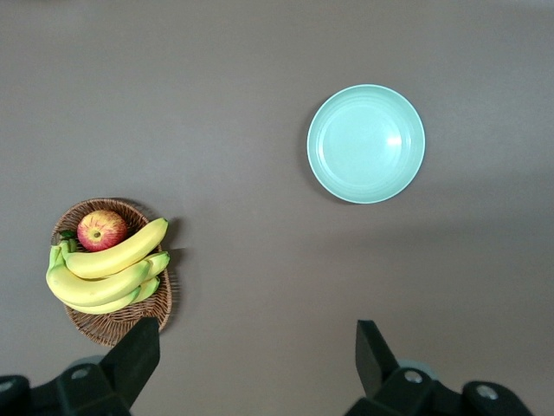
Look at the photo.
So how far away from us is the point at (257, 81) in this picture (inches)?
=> 22.9 inches
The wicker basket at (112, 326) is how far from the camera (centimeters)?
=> 62.9 centimeters
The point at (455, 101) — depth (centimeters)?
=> 57.6 centimeters
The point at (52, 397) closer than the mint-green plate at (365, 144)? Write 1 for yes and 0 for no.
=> 1
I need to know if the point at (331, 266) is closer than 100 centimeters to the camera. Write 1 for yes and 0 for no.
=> 1
